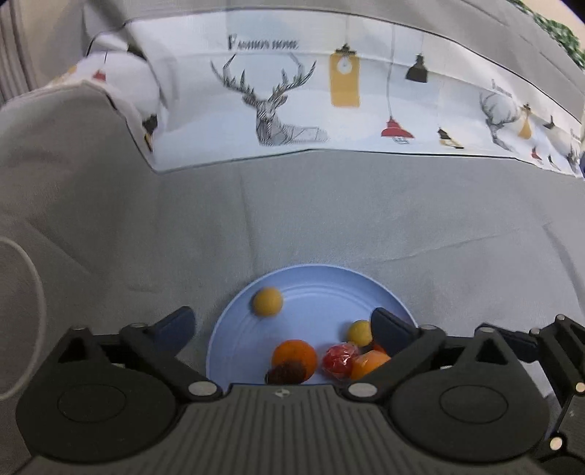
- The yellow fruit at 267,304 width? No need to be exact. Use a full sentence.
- The width across the yellow fruit at 267,304 works out to 30mm.
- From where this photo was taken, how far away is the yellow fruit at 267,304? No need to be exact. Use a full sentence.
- The distance between the camera and the yellow fruit at 267,304 comes out to 257mm.
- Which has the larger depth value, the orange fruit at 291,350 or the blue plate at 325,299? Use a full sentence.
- Between the orange fruit at 291,350 and the blue plate at 325,299, the object deeper in the scene is the blue plate.
